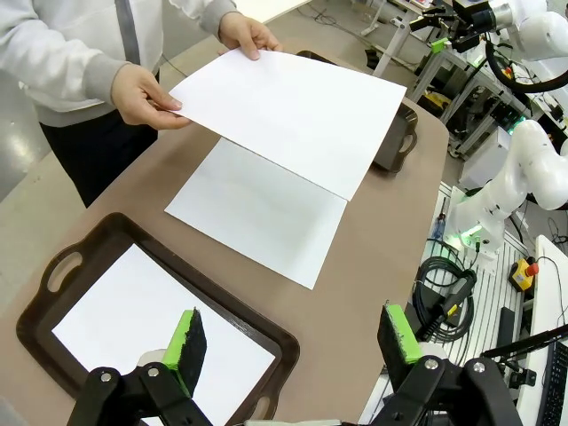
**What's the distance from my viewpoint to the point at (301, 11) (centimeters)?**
The point at (301, 11) lies at roughly 303.7 cm from the camera.

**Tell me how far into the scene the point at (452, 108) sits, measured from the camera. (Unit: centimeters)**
In camera coordinates, the point at (452, 108) has a depth of 205.5 cm.

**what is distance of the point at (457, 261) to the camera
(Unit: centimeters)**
The distance from the camera to the point at (457, 261) is 87.0 cm.

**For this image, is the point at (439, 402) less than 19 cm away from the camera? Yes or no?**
Yes.

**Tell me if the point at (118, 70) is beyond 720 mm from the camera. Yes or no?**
No.

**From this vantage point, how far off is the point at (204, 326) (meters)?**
Seen from the camera, the point at (204, 326) lies at a depth of 0.472 m.

